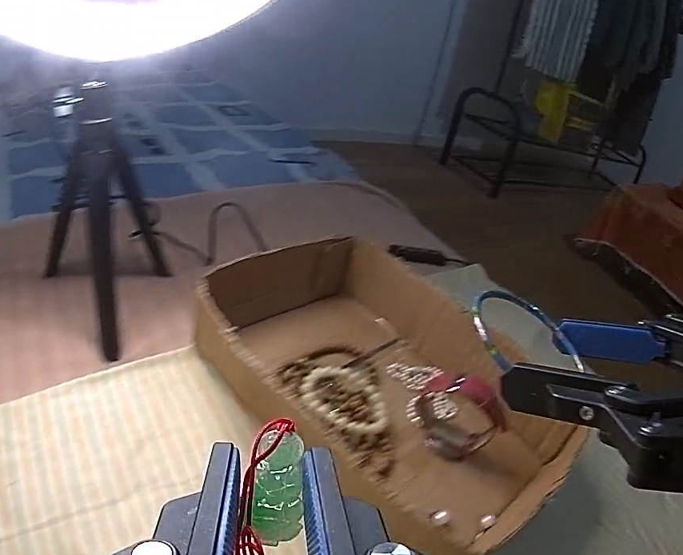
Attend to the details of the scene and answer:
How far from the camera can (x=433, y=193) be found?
5.825 feet

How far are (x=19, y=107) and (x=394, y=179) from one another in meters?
1.289

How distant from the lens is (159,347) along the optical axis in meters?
0.364

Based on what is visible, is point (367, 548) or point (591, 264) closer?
point (367, 548)

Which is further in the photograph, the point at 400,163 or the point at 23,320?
the point at 400,163

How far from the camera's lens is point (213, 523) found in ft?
0.259

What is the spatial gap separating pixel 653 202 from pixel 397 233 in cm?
137.8

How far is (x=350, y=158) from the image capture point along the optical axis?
1884mm

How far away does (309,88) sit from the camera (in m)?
1.848

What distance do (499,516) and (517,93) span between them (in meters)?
2.397

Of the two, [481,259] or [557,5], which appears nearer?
[481,259]

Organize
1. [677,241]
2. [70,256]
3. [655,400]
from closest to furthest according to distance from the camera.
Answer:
[655,400] < [70,256] < [677,241]

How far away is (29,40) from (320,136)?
182.3cm

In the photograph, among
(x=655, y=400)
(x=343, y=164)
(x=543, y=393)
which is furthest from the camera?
(x=343, y=164)

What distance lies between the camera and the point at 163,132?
0.816m

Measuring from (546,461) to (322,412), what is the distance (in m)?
0.182

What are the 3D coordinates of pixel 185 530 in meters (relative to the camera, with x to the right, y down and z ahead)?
(-0.028, 0.046, 0.078)

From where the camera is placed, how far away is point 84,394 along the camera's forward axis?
0.298 meters

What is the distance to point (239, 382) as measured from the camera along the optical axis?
0.310 metres

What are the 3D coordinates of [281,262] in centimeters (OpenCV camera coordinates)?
(-4.8, -1.2, 39.5)

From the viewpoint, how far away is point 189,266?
1.523 feet

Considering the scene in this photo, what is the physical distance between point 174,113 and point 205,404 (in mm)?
785

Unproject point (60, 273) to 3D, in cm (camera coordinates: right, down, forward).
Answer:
(-26.2, -1.0, 41.0)
